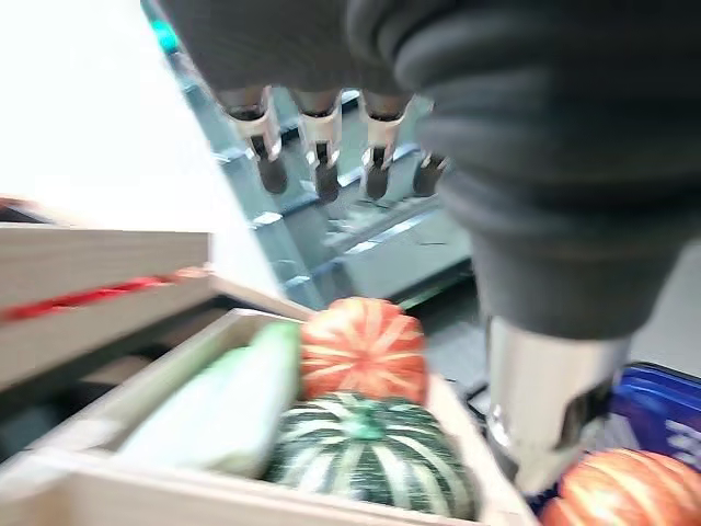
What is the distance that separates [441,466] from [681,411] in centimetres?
34.7

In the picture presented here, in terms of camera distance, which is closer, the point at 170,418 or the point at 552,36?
the point at 552,36

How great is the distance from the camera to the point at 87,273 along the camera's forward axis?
12.19 inches

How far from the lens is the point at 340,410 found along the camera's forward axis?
1.207 ft

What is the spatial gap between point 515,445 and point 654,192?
0.08 metres

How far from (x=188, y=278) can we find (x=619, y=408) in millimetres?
641

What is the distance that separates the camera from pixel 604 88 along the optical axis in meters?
0.04

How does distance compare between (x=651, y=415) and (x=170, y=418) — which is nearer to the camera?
(x=170, y=418)

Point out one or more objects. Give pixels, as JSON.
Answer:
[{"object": "striped green squash", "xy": [372, 455]}, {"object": "orange pumpkin", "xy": [360, 344]}, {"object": "pale green vegetable", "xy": [225, 411]}]

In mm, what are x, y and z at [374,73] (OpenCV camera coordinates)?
(3, -43, 70)

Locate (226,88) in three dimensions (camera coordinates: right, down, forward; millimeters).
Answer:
(-26, -38, 67)

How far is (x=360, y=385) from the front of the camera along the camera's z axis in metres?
0.47

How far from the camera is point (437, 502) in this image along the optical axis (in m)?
0.28

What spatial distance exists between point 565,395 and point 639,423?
55.7 cm

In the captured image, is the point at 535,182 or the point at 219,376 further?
the point at 219,376

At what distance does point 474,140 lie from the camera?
50 millimetres

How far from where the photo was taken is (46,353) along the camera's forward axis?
26.4cm

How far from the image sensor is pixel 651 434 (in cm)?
46.6
